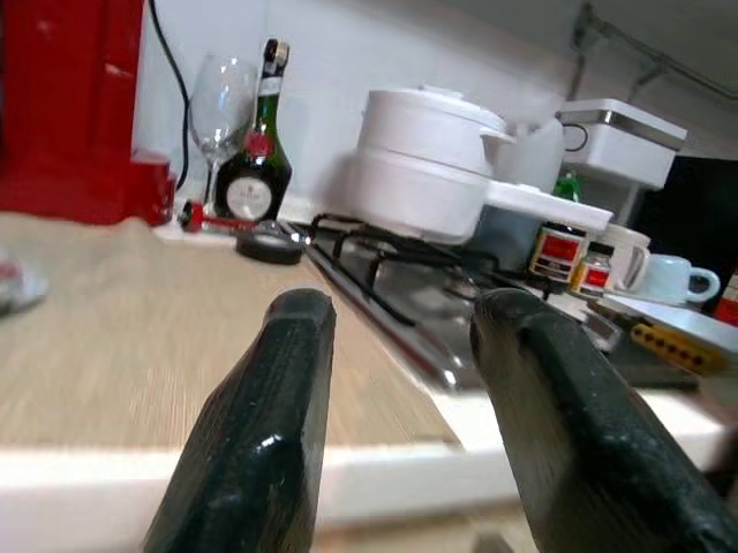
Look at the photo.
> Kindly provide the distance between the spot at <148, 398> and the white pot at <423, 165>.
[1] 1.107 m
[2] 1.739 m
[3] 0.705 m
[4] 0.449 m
4
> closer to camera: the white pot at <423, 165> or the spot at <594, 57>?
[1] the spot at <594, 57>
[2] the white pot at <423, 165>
2
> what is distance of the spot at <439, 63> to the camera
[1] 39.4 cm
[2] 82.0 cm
2
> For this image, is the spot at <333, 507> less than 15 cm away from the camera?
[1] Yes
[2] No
2
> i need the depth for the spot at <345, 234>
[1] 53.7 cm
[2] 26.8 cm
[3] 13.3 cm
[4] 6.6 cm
1
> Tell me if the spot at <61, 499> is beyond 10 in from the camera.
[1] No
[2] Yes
1
